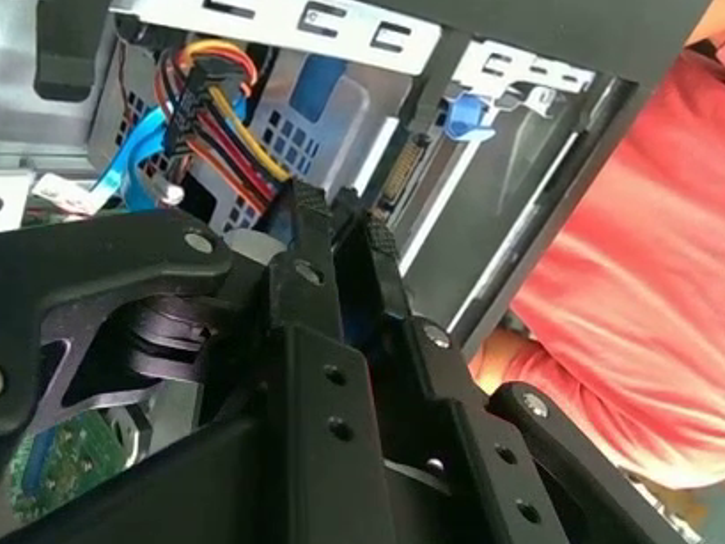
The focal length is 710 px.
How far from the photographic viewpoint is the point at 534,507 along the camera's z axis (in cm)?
8.7

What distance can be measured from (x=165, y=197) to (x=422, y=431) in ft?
0.608

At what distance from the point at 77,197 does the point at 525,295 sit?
67.6cm

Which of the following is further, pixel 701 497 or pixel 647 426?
pixel 701 497

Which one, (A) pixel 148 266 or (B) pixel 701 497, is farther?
(B) pixel 701 497

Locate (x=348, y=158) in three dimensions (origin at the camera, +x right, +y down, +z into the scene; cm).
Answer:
(-0.5, -3.5, 21.8)

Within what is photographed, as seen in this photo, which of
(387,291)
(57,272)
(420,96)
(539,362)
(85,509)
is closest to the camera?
(85,509)

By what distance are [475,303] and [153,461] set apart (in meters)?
0.225

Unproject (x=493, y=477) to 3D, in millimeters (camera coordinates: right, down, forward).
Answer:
(16, 25, 89)

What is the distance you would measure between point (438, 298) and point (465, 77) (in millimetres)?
134

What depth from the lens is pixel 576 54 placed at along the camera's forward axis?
0.205 m

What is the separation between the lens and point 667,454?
81.6cm

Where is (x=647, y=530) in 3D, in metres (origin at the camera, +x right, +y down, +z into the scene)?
(0.038, 0.035, 0.100)

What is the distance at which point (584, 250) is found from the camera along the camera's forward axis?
2.607 ft

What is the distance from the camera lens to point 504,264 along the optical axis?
281 mm

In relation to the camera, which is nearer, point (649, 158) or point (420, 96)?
point (420, 96)

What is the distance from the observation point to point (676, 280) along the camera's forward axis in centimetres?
74.8

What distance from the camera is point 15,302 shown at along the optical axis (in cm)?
7.7

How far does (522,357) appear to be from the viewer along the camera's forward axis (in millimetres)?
870

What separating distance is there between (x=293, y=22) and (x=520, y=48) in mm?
79

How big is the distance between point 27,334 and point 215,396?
0.039m

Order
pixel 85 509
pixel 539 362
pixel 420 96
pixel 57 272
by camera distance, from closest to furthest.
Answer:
pixel 85 509 < pixel 57 272 < pixel 420 96 < pixel 539 362

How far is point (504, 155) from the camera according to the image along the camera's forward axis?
0.285 meters
